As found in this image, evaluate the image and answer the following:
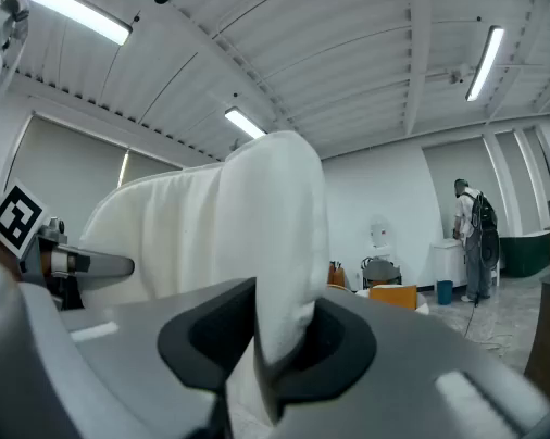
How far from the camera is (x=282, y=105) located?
1.95 m

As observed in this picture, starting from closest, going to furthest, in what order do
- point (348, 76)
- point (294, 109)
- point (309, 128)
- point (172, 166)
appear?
1. point (348, 76)
2. point (294, 109)
3. point (309, 128)
4. point (172, 166)

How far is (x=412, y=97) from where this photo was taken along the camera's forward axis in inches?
56.95

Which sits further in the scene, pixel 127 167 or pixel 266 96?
pixel 127 167

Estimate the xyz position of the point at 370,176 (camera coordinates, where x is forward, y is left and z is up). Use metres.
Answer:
(2.734, -1.771, 0.762)

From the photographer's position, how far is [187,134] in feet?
7.90

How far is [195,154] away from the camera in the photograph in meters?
2.94

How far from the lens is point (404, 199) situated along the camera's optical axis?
7.853 feet

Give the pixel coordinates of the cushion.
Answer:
[248,220]

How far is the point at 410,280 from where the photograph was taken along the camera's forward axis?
88.56 inches

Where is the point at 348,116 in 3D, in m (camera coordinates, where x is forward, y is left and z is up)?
(2.151, -1.167, 1.584)

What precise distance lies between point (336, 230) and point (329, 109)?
2.11 m

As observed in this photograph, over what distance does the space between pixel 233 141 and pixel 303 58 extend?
6.251 ft

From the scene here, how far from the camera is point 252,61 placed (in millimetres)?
1249

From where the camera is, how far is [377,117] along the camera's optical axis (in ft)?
6.92

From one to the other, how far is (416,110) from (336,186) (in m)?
1.90

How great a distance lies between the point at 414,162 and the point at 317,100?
6.789 ft

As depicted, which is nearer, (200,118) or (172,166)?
(200,118)
